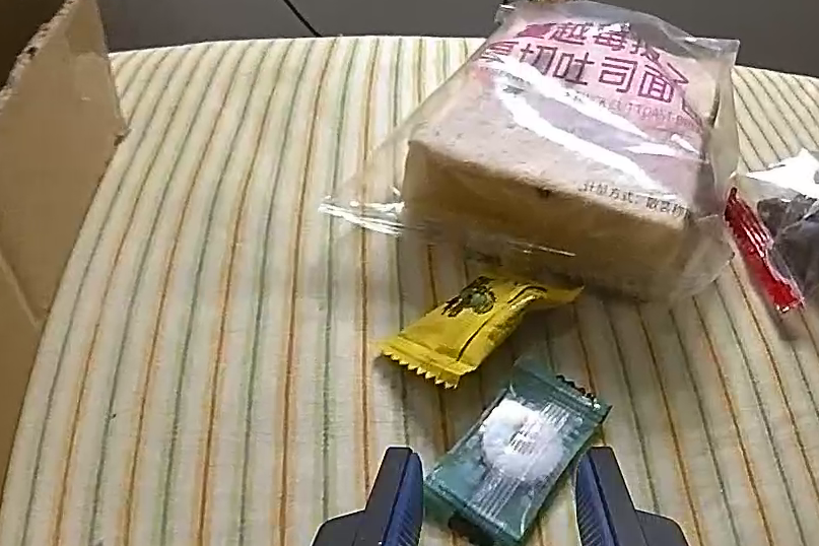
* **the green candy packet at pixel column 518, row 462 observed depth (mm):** 132
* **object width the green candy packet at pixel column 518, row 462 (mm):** 23
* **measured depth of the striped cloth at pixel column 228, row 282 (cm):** 15.7
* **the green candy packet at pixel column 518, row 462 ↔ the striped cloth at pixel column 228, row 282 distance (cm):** 9.0
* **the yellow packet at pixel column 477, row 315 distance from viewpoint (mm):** 147
